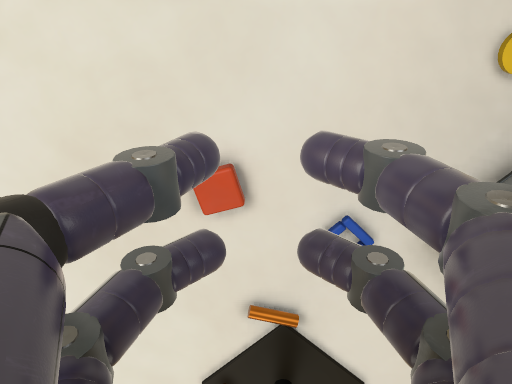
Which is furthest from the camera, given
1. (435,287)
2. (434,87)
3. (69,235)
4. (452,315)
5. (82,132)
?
(435,287)

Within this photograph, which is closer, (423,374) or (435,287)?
(423,374)

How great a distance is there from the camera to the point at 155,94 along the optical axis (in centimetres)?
33.8

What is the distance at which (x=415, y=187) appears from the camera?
0.327 ft

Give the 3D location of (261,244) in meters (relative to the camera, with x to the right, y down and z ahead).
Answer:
(0.006, 0.058, 0.408)

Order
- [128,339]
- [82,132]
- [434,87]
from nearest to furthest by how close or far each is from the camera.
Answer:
1. [128,339]
2. [434,87]
3. [82,132]

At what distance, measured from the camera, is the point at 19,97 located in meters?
0.34

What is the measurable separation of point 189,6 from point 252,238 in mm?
234

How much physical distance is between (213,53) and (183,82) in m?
0.04

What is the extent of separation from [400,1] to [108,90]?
0.27 metres

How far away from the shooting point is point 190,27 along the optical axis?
313mm

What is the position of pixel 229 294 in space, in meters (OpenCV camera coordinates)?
(-0.032, 0.123, 0.440)

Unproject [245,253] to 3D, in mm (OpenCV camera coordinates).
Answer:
(-12, 69, 414)

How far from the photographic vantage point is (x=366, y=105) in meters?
0.34

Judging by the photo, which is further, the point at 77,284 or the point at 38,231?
the point at 77,284

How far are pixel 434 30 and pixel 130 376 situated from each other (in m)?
0.55

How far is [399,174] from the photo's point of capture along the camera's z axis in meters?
0.11

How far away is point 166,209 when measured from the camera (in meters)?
0.12

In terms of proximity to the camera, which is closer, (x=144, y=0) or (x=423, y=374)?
(x=423, y=374)

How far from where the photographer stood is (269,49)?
31.9 cm

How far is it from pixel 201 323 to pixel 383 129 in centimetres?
31.5

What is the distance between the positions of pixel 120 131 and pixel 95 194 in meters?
0.28

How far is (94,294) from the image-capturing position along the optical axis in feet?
0.41
